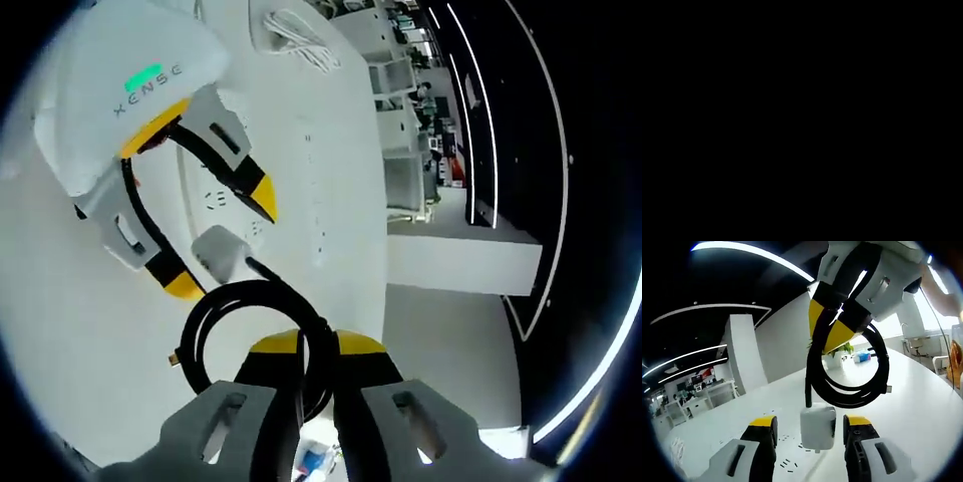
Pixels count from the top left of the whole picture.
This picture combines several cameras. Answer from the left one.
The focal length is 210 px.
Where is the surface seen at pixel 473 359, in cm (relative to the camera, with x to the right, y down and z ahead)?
(188.6, 144.2, 176.9)

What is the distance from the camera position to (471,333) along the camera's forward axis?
2.136 meters

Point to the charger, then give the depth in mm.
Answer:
[219,253], 142 mm

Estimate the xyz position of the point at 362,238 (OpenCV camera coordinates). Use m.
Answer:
(0.139, -0.008, 0.677)

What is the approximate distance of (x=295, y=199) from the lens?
36.7 centimetres

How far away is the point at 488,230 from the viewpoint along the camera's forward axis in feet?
6.981

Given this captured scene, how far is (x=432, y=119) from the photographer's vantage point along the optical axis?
12.078ft

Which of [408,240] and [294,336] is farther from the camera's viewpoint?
[408,240]

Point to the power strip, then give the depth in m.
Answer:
[215,201], 0.213 m

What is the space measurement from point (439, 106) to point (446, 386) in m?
5.150

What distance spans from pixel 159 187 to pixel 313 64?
43.0 cm

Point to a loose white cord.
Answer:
(301, 35)

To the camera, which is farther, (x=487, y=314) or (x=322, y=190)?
(x=487, y=314)

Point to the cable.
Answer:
[206, 332]

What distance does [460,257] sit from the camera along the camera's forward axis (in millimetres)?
2094

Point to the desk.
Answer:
(60,382)

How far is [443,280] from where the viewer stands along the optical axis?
89.61 inches

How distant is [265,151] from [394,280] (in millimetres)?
2619

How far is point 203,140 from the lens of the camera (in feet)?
0.322

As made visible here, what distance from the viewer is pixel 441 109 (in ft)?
11.418

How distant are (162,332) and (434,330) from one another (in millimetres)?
3003

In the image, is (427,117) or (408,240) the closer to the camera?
(408,240)
